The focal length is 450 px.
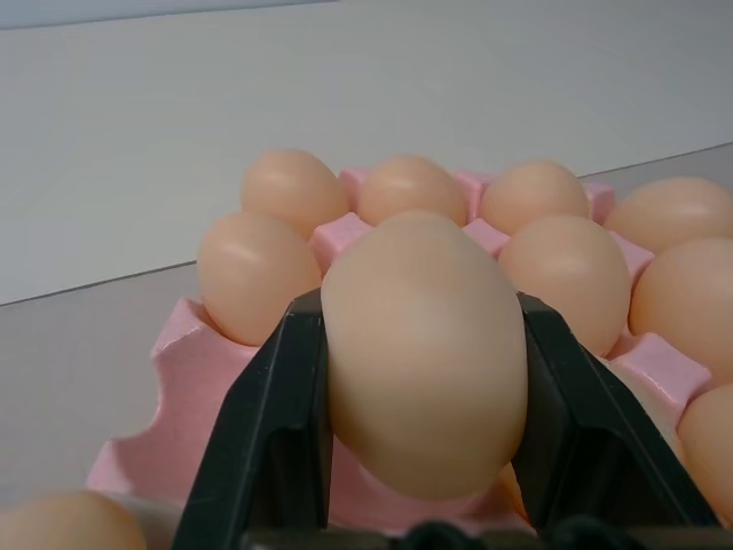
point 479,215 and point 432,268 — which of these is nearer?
point 432,268

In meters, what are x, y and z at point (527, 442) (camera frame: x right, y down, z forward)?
(0.025, 0.026, 0.071)

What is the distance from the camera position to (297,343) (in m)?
0.07

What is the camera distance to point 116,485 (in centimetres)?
9.7

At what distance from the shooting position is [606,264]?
4.94 inches

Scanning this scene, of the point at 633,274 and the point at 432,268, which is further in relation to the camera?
the point at 633,274

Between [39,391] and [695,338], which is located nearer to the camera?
[695,338]

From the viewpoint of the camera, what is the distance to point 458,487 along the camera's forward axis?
0.235 ft

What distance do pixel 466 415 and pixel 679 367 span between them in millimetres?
81

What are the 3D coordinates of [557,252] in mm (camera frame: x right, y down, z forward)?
(53, -7, 125)

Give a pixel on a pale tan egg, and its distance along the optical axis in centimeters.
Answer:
(424, 356), 6.7 centimeters

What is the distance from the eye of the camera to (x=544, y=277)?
12.2 cm

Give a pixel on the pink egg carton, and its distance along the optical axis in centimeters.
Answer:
(201, 356), 12.7 centimeters

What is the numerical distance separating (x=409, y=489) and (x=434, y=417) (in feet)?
0.05

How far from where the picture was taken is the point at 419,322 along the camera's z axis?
0.225 ft

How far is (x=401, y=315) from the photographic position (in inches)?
2.72

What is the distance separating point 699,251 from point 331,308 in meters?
0.12

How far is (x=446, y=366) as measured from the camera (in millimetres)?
67

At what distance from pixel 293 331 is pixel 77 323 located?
0.14 m
